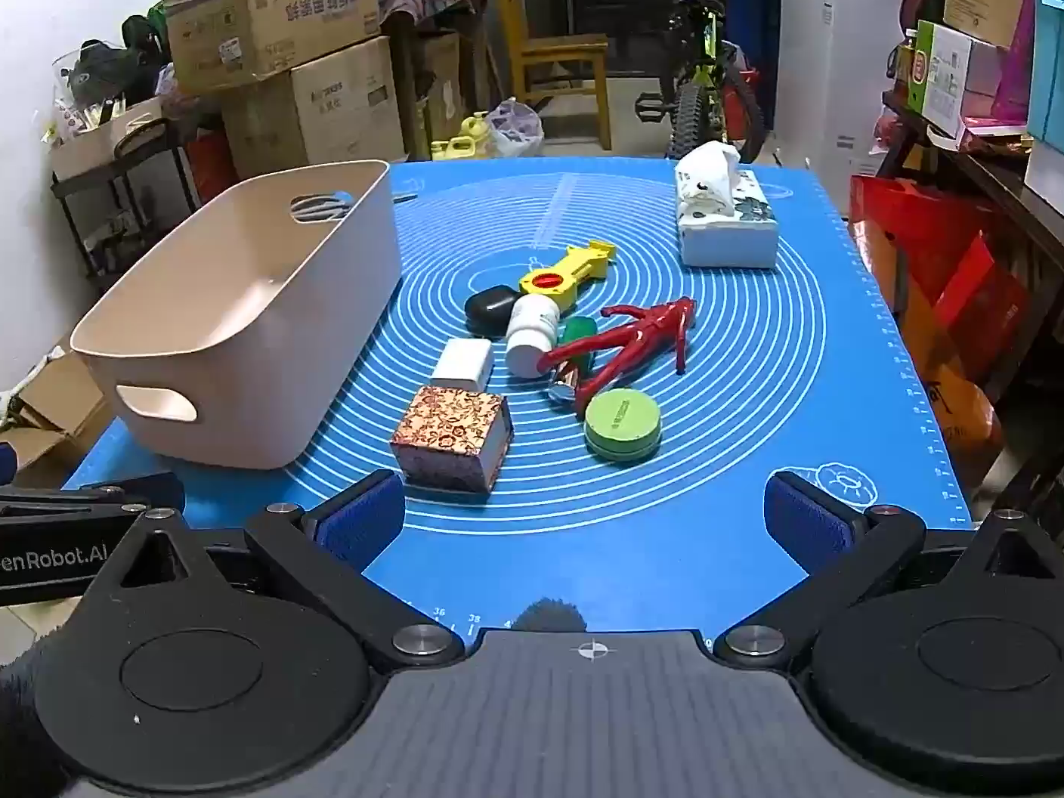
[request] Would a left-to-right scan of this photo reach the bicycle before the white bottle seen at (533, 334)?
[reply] no
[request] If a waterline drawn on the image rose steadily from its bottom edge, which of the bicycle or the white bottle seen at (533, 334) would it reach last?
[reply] the bicycle
